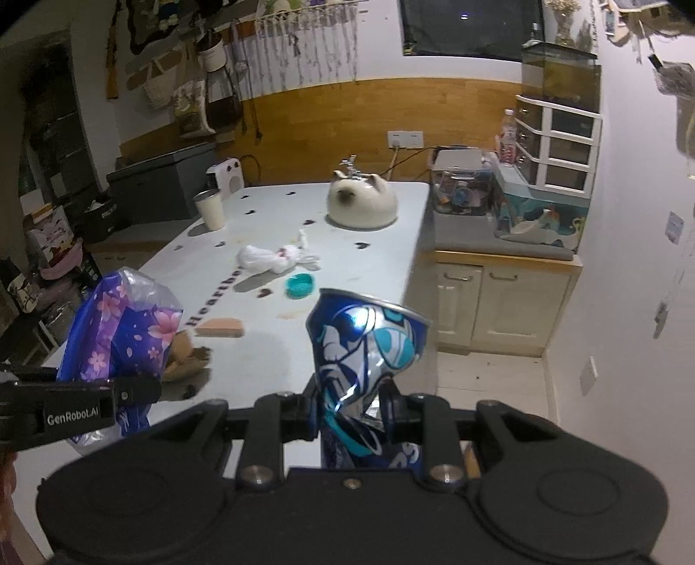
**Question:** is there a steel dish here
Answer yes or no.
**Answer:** No.

**Question:** Give a pixel on the crushed blue drink can, and its distance along the optical axis in cm.
**Answer:** (364,351), 11.3cm

**Question:** The spot at pixel (379,123) and the spot at pixel (451,397): which one is nearer to the camera? Tell me briefly.
**Answer:** The spot at pixel (451,397) is closer.

**Question:** Where in the image can you see a teal cap?
**Answer:** (299,285)

